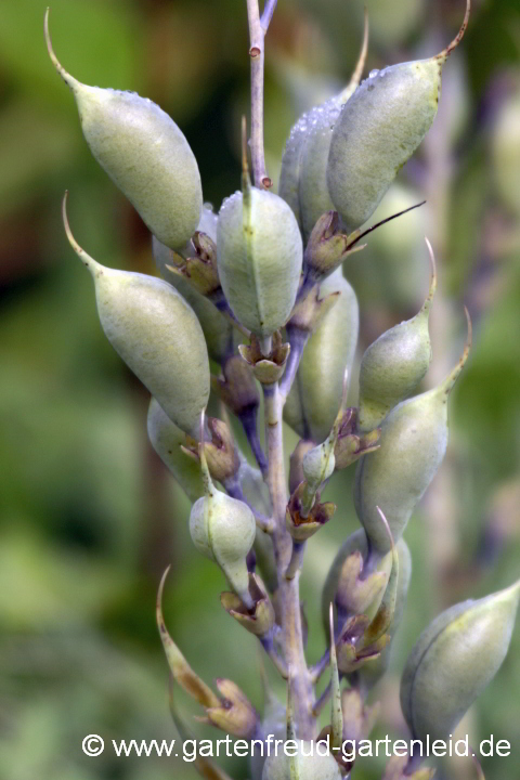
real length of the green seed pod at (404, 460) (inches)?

1.7

